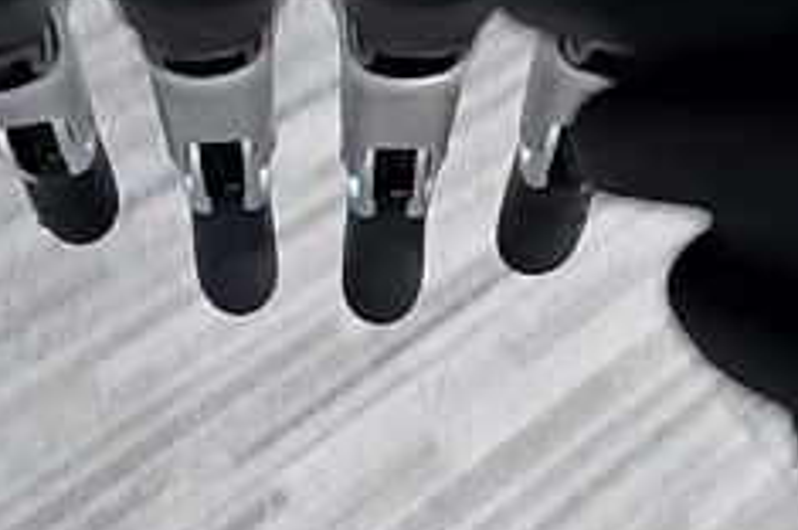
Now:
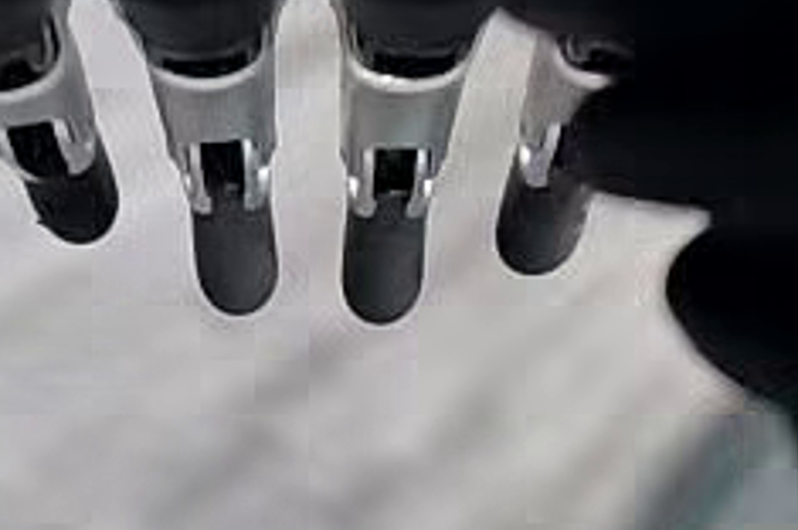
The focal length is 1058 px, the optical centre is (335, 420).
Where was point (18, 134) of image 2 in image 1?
on the gripper
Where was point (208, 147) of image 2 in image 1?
on the gripper
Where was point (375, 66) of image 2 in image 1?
on the gripper
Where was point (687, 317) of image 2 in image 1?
on the gripper
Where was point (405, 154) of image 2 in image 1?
on the gripper
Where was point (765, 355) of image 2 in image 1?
on the gripper
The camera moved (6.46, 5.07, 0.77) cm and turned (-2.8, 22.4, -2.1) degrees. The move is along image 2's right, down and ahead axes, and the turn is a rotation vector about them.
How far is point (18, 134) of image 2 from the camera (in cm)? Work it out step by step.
Match in image 1: it moves with the camera, so can't triangulate
Estimated depth ≈ 14.9 cm
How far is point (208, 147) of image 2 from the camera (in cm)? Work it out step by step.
Match in image 1: it moves with the camera, so can't triangulate
Estimated depth ≈ 16.1 cm
